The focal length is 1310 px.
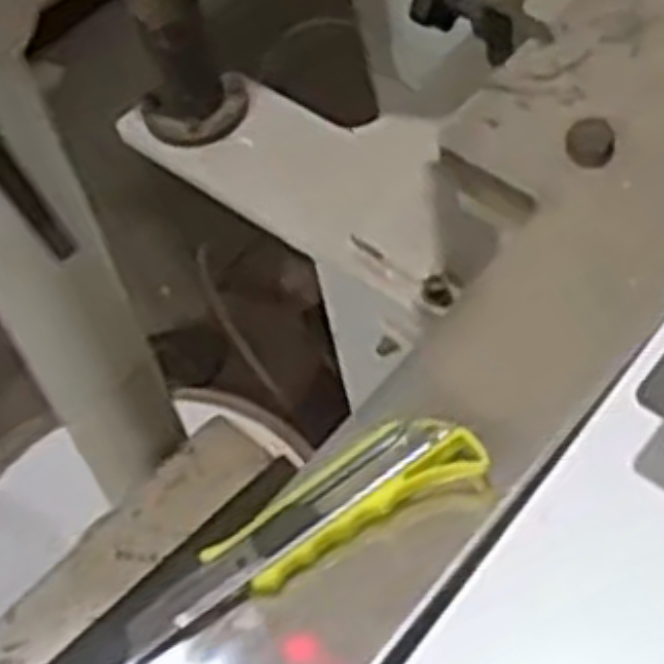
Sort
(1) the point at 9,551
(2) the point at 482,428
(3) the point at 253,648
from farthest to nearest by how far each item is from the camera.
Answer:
(1) the point at 9,551 → (2) the point at 482,428 → (3) the point at 253,648

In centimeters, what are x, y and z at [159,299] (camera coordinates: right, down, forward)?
(-23.9, -4.7, 184.7)

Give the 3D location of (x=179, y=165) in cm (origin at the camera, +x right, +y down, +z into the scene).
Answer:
(-13.6, -15.0, 118.6)

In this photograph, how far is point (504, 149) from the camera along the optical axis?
710 mm

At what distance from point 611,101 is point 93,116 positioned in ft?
3.758

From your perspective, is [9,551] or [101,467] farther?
[9,551]

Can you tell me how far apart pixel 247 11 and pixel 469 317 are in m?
1.567

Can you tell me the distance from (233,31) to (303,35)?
0.372 feet

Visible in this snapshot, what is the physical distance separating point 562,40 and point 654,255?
176mm

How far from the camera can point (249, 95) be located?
122.5cm

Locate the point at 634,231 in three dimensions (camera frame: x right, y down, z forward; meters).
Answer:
(0.159, -0.053, 0.679)

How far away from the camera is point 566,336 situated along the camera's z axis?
2.136 ft

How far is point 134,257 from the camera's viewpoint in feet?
6.023

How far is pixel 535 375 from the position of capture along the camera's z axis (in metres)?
0.644

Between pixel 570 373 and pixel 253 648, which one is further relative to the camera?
pixel 570 373

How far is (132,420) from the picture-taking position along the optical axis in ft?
2.400

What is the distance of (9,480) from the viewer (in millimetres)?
1495

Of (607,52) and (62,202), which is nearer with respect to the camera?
(62,202)

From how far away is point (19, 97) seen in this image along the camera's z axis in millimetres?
581

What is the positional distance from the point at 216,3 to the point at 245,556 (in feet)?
5.384

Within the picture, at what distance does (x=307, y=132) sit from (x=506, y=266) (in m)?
0.551

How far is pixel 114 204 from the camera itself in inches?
71.16

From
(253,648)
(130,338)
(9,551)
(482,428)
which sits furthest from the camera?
(9,551)
